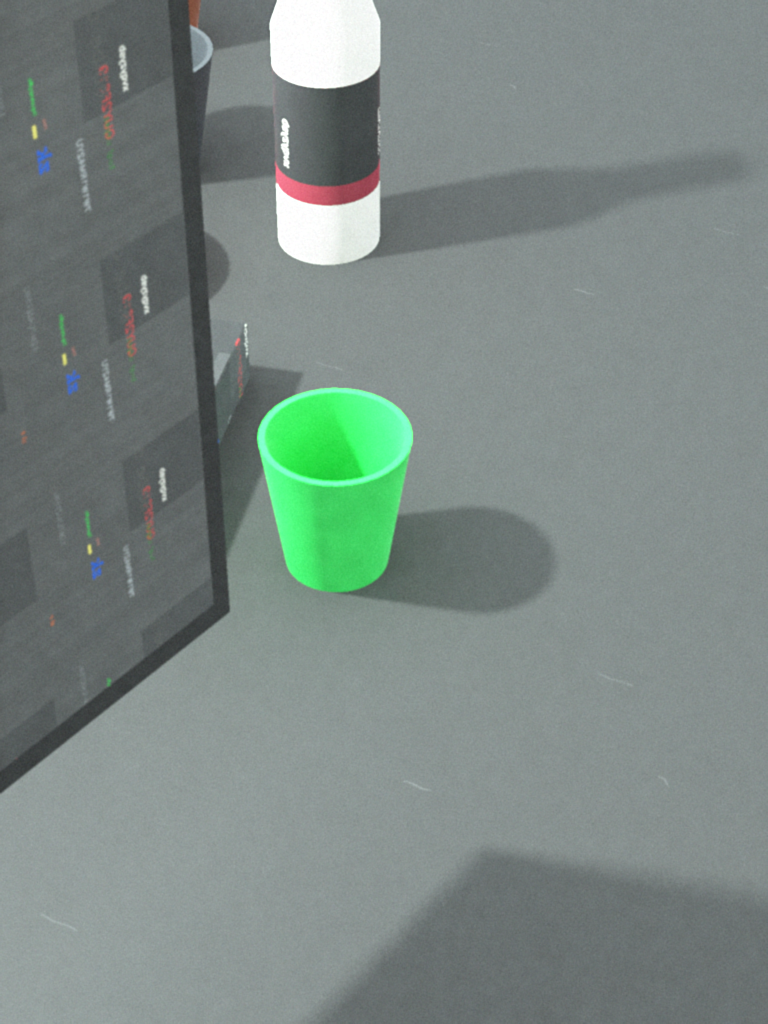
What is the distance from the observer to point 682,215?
1.158 metres

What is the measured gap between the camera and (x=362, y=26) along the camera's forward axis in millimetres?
1030

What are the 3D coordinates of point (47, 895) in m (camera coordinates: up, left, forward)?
(-0.155, 0.136, 0.775)

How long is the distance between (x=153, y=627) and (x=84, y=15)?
24.0 cm

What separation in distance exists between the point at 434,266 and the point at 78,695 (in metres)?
0.510

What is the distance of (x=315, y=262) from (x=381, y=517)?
282 mm

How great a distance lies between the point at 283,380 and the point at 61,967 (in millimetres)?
385

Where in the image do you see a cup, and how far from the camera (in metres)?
(335, 515), 0.866 metres

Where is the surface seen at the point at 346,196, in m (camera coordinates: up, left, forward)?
(0.180, 0.021, 1.088)

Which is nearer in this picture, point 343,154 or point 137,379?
point 137,379

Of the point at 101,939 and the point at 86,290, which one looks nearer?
the point at 86,290

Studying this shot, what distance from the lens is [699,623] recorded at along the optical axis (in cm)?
89.4

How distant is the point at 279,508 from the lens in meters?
0.883

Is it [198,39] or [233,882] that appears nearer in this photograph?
[233,882]

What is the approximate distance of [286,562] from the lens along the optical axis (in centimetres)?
92.2

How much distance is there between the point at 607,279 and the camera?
1106 millimetres

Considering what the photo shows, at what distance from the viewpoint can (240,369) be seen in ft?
3.317

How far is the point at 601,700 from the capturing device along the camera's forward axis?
85.7 centimetres
